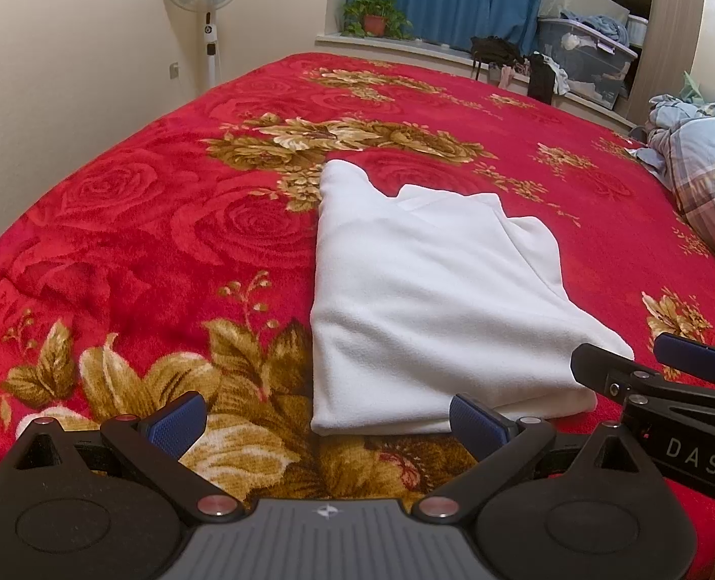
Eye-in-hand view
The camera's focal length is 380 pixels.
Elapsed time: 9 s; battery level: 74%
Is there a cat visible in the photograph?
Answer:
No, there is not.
Which of the bed at (113,230) and point (590,461) is at the greater distance from the camera?
Answer:
The bed at (113,230) is farther.
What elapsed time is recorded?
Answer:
9 s
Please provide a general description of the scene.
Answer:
The photograph shows a bedroom with a large surface covered in a red, floral-patterned fabric, upon which a folded white cloth rests. Dark gripper parts are visible along the lower edge. In the background, there are a potted plant, a blue curtain and a storage container filled with various items.
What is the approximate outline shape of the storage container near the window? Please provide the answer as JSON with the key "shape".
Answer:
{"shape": "rectangular"}
